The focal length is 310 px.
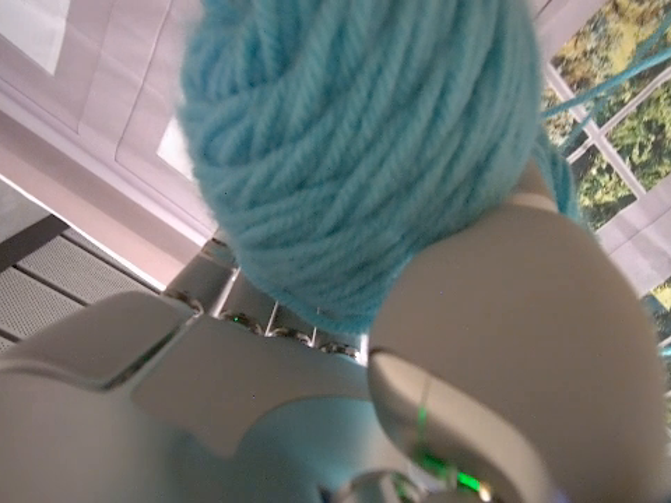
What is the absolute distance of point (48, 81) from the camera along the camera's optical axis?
0.427 m

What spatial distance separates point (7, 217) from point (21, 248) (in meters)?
0.118

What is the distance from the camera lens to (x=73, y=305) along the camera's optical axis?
1070 mm

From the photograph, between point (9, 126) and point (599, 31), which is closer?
point (599, 31)

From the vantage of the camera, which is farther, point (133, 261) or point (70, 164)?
point (133, 261)

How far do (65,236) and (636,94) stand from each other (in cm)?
162.1

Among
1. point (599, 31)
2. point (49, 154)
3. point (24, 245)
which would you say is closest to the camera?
point (599, 31)

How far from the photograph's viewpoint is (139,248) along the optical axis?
540 mm

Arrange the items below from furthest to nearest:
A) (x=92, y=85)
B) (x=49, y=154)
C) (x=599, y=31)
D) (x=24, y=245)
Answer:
(x=24, y=245)
(x=49, y=154)
(x=92, y=85)
(x=599, y=31)

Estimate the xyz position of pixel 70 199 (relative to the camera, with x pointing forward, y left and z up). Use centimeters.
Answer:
(50.7, 43.8, 8.0)

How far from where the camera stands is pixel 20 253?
106.1 cm

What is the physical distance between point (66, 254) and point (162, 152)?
1.037m

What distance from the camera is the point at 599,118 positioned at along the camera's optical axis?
398 millimetres

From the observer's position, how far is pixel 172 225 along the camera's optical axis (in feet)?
1.717

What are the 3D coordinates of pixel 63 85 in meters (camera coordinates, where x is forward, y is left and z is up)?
(0.428, 0.375, 0.211)

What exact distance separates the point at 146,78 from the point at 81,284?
1.037 meters

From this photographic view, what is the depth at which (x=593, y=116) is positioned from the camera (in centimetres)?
39.8

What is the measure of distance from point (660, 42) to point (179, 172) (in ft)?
2.021

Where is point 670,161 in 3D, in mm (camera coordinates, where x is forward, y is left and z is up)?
(420, -437, 108)

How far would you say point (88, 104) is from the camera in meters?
0.436

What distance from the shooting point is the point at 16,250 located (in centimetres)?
105.9

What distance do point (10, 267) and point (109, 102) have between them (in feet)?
3.299

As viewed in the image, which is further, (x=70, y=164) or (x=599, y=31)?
(x=70, y=164)
